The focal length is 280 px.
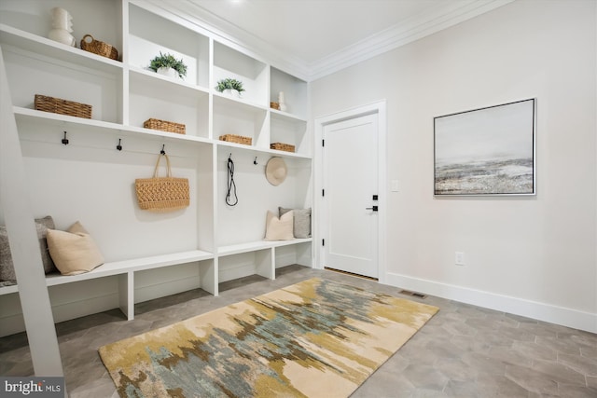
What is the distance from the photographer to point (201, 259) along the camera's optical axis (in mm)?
2801

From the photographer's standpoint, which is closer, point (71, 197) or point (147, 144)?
point (71, 197)

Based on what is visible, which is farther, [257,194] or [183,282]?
[257,194]

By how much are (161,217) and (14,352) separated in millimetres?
1393

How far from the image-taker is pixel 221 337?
1991mm

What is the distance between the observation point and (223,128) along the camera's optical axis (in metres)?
3.42

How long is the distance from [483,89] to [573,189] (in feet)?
3.65

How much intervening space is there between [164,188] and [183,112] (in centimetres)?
87

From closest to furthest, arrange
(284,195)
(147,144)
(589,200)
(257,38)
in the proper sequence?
(589,200) → (147,144) → (257,38) → (284,195)

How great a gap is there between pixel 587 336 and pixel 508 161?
55.3 inches

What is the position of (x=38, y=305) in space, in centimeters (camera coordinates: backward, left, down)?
(-114, 105, 43)

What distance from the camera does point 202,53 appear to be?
3.10 m

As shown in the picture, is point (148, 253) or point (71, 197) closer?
point (71, 197)

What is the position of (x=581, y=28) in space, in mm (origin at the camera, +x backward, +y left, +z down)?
(-2148, -2158, -1301)

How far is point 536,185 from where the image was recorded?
7.63 ft

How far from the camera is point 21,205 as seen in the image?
1.09m

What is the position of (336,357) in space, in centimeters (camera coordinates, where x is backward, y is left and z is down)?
(-176, -24, 99)

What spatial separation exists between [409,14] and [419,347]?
3.08 metres

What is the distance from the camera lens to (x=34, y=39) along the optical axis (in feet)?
6.55

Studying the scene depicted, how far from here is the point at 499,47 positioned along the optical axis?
99.0 inches

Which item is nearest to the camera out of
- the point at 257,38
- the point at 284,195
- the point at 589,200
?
the point at 589,200

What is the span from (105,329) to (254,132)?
263cm

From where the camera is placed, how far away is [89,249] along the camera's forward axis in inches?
87.0
